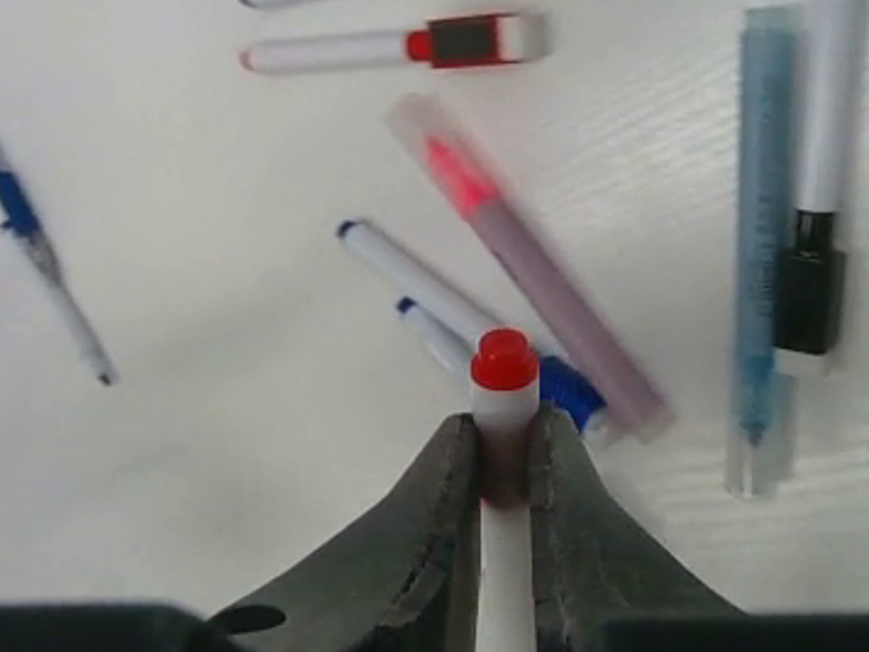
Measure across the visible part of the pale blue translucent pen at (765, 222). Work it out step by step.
Physical span ≈ 12.0 cm
Opposite edges: (758, 494), (772, 9)
Span in pixels = √((772 − 758)² + (494 − 9)²) = 485 px
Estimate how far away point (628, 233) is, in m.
0.253
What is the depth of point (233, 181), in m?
0.335
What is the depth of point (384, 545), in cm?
9.2
